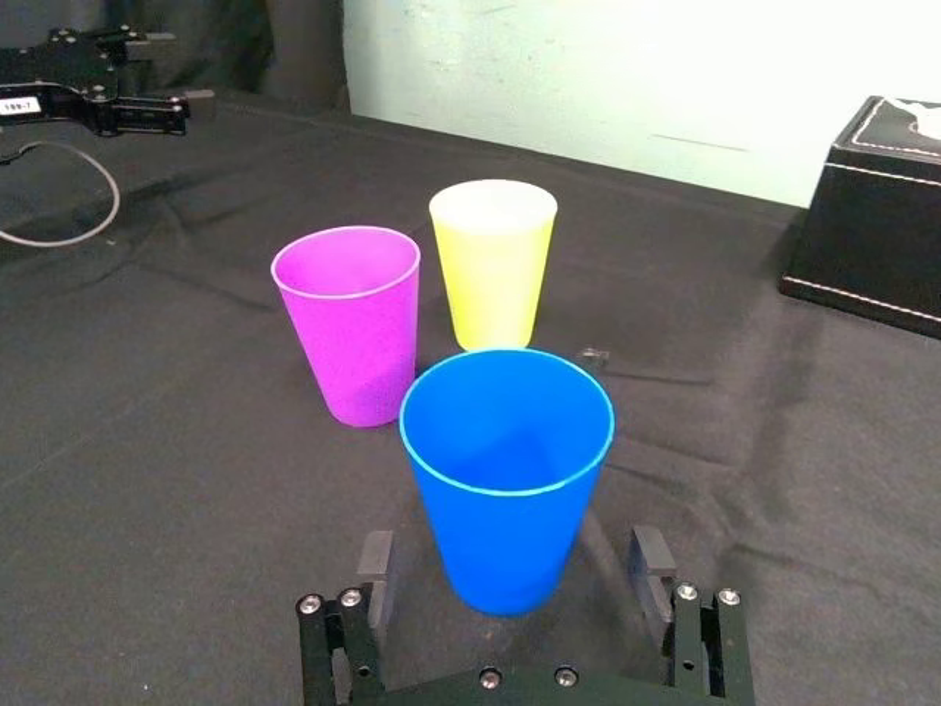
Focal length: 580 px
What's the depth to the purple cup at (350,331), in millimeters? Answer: 237 mm
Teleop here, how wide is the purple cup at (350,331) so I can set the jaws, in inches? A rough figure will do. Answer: 2 in
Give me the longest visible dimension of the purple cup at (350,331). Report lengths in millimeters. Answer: 94 mm
